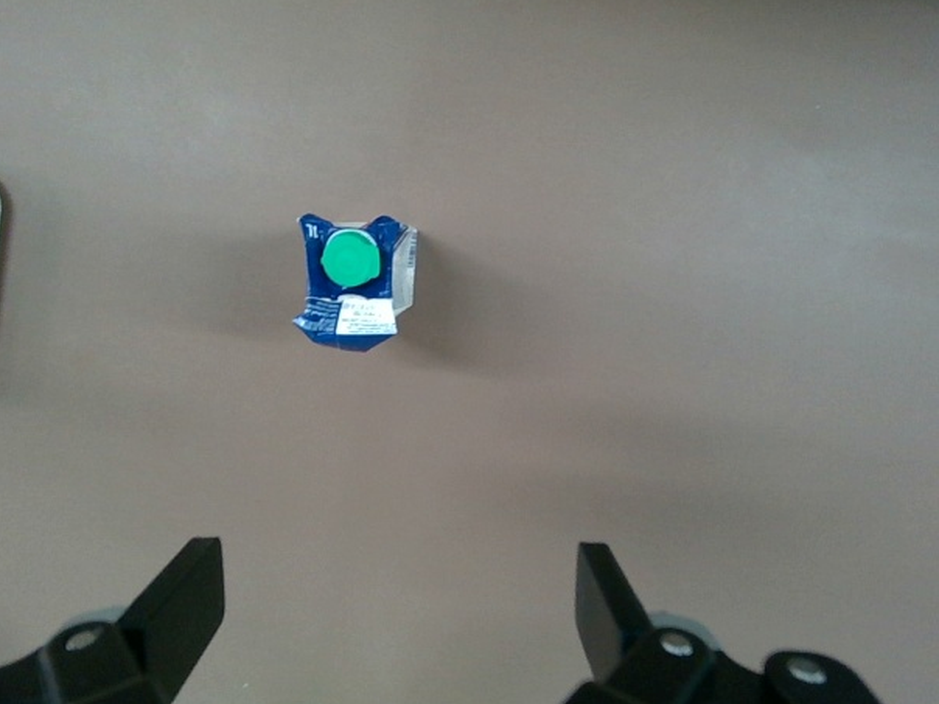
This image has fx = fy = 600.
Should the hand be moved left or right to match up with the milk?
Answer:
left
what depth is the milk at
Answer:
354 mm
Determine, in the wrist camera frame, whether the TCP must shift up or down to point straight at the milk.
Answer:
up
